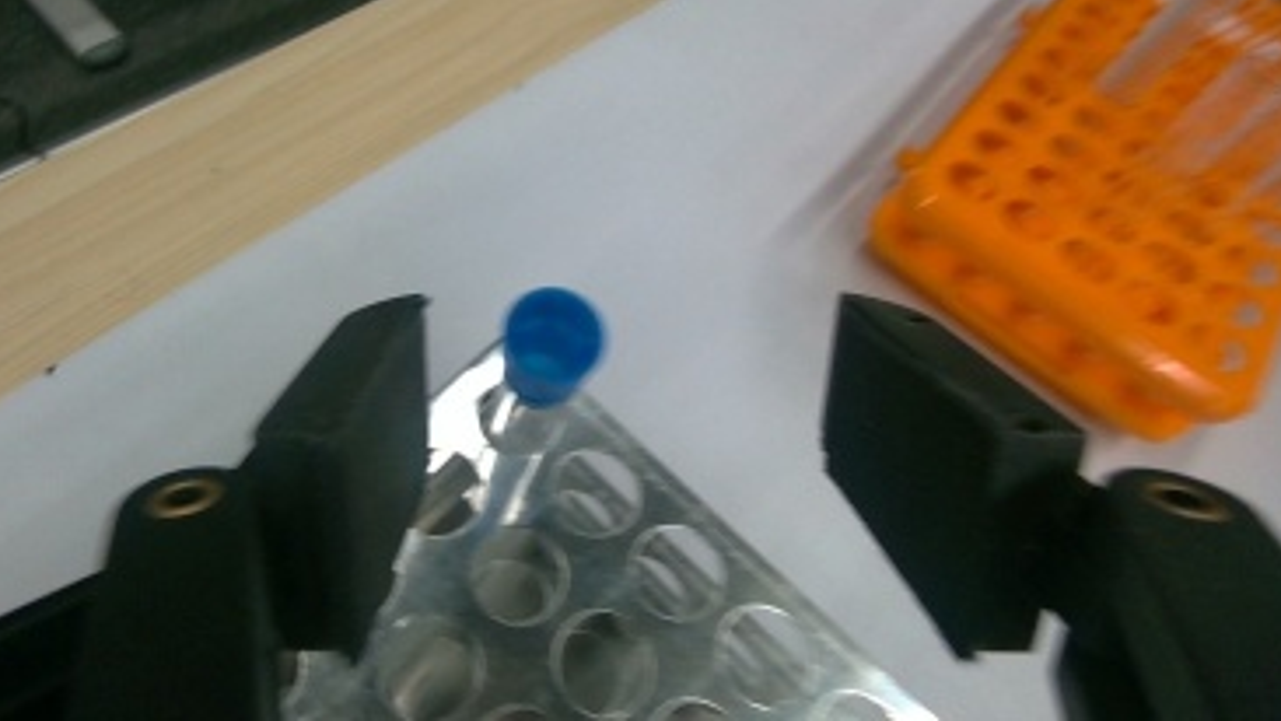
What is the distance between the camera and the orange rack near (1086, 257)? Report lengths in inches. About 10.1 inches.
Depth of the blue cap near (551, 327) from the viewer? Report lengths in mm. It's 122 millimeters away.
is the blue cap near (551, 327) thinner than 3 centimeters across yes
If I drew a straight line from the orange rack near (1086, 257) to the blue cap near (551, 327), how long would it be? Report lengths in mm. 226 millimeters or so.
